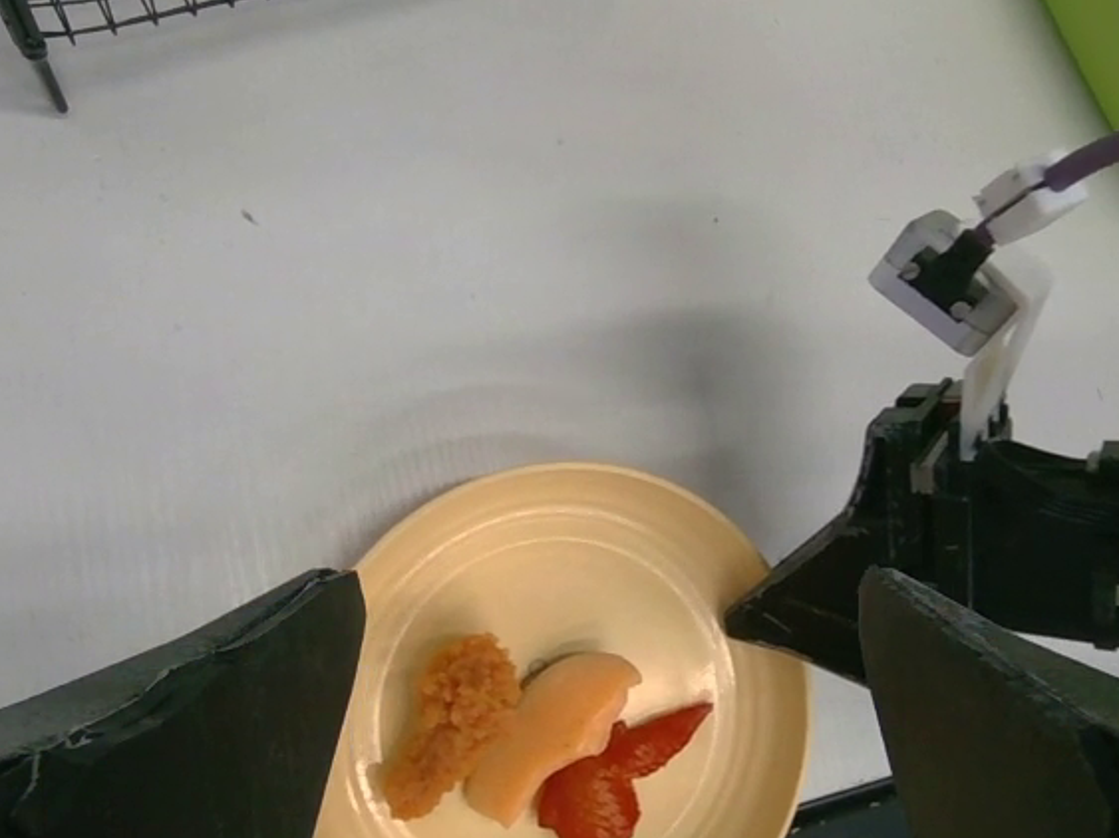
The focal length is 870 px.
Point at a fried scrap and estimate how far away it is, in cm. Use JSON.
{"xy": [448, 723], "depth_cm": 31.3}
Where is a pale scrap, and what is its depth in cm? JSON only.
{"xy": [557, 735], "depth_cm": 32.1}
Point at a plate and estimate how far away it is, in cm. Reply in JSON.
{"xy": [557, 555], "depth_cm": 35.0}
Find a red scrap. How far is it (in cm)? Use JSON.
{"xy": [619, 771], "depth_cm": 33.0}
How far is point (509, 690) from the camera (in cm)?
32.2
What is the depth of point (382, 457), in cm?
33.7
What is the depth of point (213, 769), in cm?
9.6
